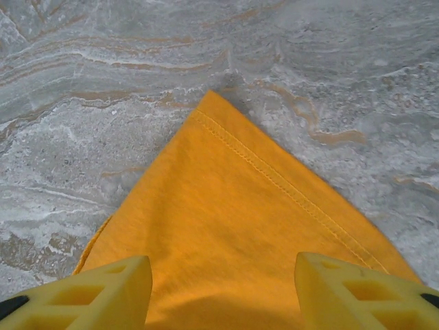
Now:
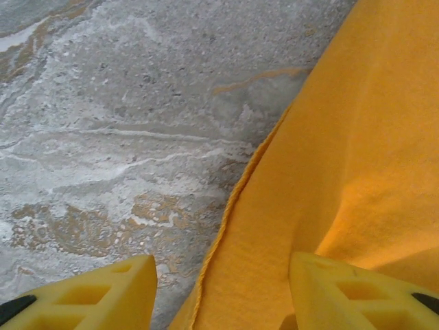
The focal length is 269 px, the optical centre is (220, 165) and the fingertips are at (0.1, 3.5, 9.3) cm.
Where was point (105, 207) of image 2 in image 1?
[34, 237]
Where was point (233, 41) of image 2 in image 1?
[115, 147]
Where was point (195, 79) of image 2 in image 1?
[92, 166]
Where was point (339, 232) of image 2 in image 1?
[166, 274]
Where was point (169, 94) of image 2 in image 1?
[77, 173]
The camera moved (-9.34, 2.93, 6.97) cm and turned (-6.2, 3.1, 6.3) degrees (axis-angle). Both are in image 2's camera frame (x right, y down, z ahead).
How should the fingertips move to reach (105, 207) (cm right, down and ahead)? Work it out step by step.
Same point in image 1: (34, 237)
Lens distortion: small
Corrected for the turn = (34, 237) rotated by (6.2, -3.1, -6.3) degrees = (25, 230)
Disparity in x = 25 - 105 = -80 px
Pixels from centre = 25 - 220 = -195 px
Depth = (focal length * move right - pixels from centre * move ahead) / disparity = (269 * (-9.34) - (-195) * 6.97) / (-80) = (-2512.46 - (-1359.15)) / (-80) = -1153.31 / (-80) = 14.4 cm
Right of the camera = (x - centre x) * depth / focal length = (105 - 220) * 14.4 / 269 = -6.2 cm
Down from the camera = (y - centre y) * depth / focal length = (207 - 165) * 14.4 / 269 = 2.2 cm
Offset = (right, down, depth) - fingertips = (-6.2, 2.2, 14.4) - (0.1, 3.5, 9.3) = (-6.3, -1.3, 5.1) cm
Between the fingers? no
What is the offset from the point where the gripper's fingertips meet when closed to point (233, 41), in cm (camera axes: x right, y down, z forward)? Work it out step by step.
Same point in image 1: (115, 147)
Lens distortion: small
Corrected for the turn = (115, 147) rotated by (6.2, -3.1, -6.3) degrees = (94, 130)
Disparity in x = 94 - 233 = -139 px
Pixels from centre = 94 - 220 = -126 px
Depth = (focal length * move right - pixels from centre * move ahead) / disparity = (269 * (-9.34) - (-126) * 6.97) / (-139) = (-2512.46 - (-878.22)) / (-139) = -1634.24 / (-139) = 11.8 cm
Right of the camera = (x - centre x) * depth / focal length = (233 - 220) * 11.8 / 269 = 0.6 cm
Down from the camera = (y - centre y) * depth / focal length = (41 - 165) * 11.8 / 269 = -5.4 cm
Offset = (right, down, depth) - fingertips = (0.6, -5.4, 11.8) - (0.1, 3.5, 9.3) = (0.5, -8.9, 2.5) cm
Between the fingers? no
